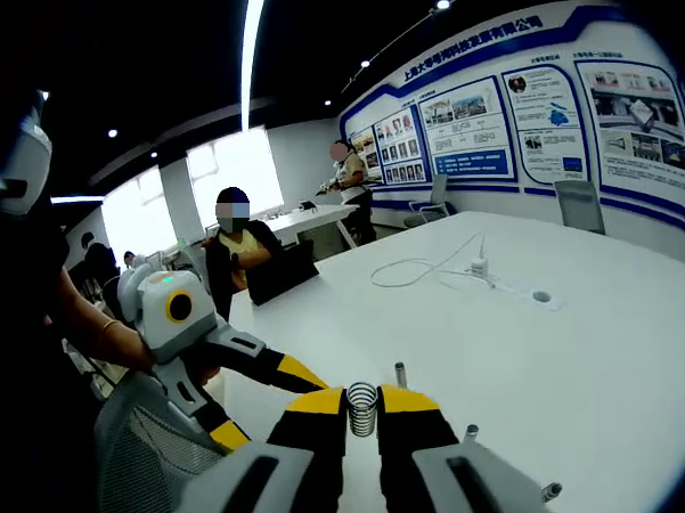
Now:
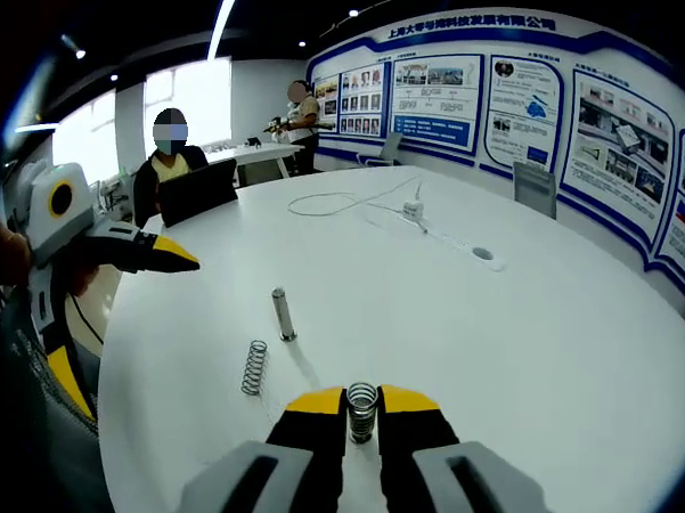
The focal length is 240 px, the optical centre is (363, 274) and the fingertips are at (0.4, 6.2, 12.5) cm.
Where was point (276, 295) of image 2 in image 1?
[398, 368]
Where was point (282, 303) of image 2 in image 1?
[401, 374]
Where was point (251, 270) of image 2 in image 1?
[359, 345]
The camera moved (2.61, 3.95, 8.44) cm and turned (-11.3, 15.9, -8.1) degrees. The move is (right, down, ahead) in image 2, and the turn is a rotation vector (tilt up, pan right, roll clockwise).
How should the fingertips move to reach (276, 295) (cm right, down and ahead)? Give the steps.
Match in image 1: (398, 368)
Lens distortion: too large to triangulate
Depth by eye ≈ 18.9 cm
Right of the camera ≈ -7.2 cm
Down from the camera ≈ 1.8 cm
Offset = (right, down, depth) − fingertips = (-7.2, 1.8, 18.9) − (0.4, 6.2, 12.5) = (-7.6, -4.4, 6.4) cm
Between the fingers? no
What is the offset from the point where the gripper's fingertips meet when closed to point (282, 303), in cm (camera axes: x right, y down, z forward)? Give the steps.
Match in image 1: (401, 374)
Lens distortion: too large to triangulate
Depth by eye ≈ 19.4 cm
Right of the camera ≈ -6.9 cm
Down from the camera ≈ 2.5 cm
Offset = (right, down, depth) − fingertips = (-6.9, 2.5, 19.4) − (0.4, 6.2, 12.5) = (-7.3, -3.7, 6.9) cm
Between the fingers? no
